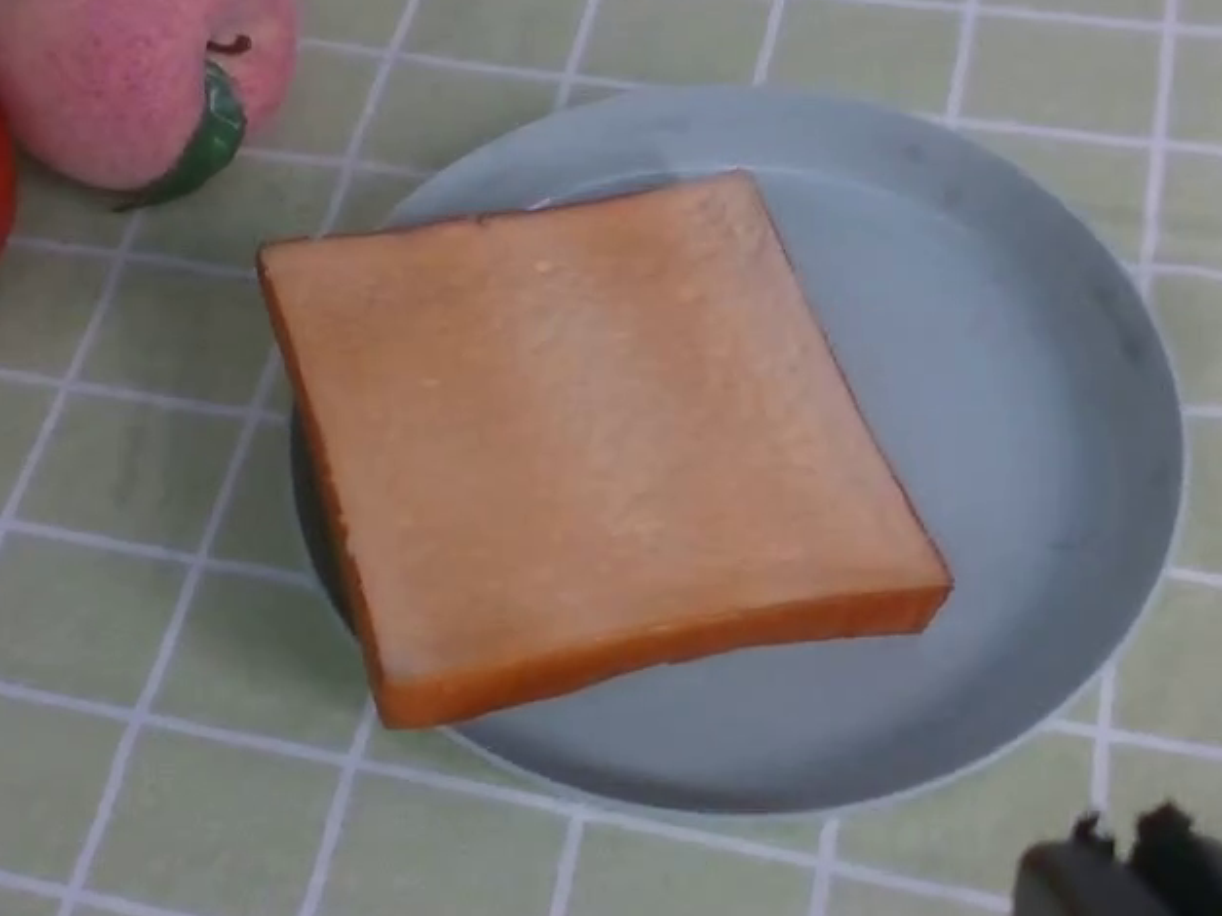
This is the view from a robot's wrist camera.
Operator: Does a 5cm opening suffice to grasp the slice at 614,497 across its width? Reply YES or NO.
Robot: NO.
